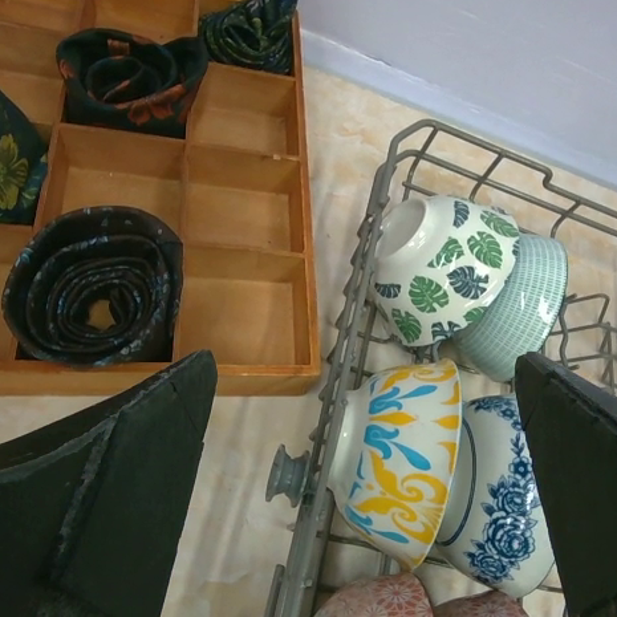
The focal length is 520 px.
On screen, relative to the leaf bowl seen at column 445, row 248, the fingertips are lower.
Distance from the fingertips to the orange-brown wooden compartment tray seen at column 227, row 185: 30.3 centimetres.
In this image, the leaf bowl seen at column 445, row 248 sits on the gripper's right.
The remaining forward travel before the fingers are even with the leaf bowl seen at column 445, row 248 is 15.0 centimetres.
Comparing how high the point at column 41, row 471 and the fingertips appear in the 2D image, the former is lower.
